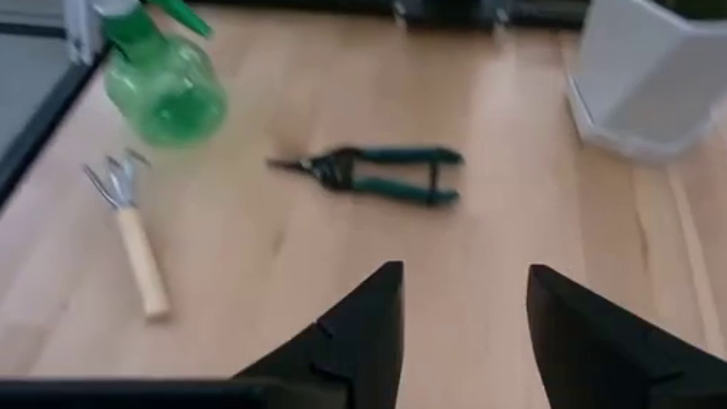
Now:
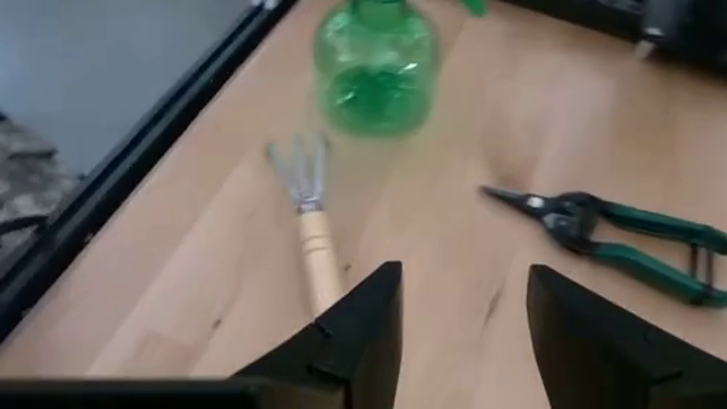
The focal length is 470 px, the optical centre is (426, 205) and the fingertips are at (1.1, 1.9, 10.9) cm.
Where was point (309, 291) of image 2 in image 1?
[131, 269]
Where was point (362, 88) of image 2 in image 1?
[169, 108]
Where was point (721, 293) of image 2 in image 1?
[443, 191]
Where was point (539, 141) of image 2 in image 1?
[316, 114]
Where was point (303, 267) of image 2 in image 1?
[126, 252]
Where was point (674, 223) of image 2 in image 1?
[412, 151]
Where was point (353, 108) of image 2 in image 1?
[164, 126]
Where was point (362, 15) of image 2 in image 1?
[128, 55]
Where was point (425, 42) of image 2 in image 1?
[195, 62]
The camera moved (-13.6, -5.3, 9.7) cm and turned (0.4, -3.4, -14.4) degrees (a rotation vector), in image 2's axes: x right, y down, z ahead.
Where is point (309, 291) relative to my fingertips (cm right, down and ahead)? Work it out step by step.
In image 1: (131, 269)
Lens distortion: small
Corrected for the turn = (131, 269) rotated by (-0.4, 3.4, 14.4) degrees = (161, 201)
Disparity in x = 161 - 309 = -148 px
Pixels from centre = 161 - 426 = -265 px
Depth = (focal length * move right - pixels from centre * move ahead) / disparity = (470 * (-13.6) - (-265) * 9.7) / (-148) = (-6392 - (-2570.5)) / (-148) = -3821.5 / (-148) = 25.8 cm
Right of the camera = (x - centre x) * depth / focal length = (309 - 426) * 25.8 / 470 = -6.4 cm
Down from the camera = (y - centre y) * depth / focal length = (291 - 205) * 25.8 / 470 = 4.7 cm
Offset = (right, down, depth) - fingertips = (-6.4, 4.7, 25.8) - (1.1, 1.9, 10.9) = (-7.5, 2.8, 14.9) cm
Between the fingers? no
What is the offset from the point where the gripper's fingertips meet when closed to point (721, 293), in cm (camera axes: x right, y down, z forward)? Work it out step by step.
In image 1: (443, 191)
Lens distortion: small
Corrected for the turn = (443, 191) rotated by (-0.4, 3.4, 14.4) degrees = (473, 202)
Disparity in x = 473 - 721 = -248 px
Pixels from centre = 473 - 426 = 47 px
Depth = (focal length * move right - pixels from centre * move ahead) / disparity = (470 * (-13.6) - 47 * 9.7) / (-248) = (-6392 - 455.9) / (-248) = -6847.9 / (-248) = 27.6 cm
Right of the camera ≈ 17.5 cm
Down from the camera ≈ 5.2 cm
Offset = (right, down, depth) - fingertips = (17.5, 5.2, 27.6) - (1.1, 1.9, 10.9) = (16.4, 3.3, 16.7) cm
Between the fingers? no
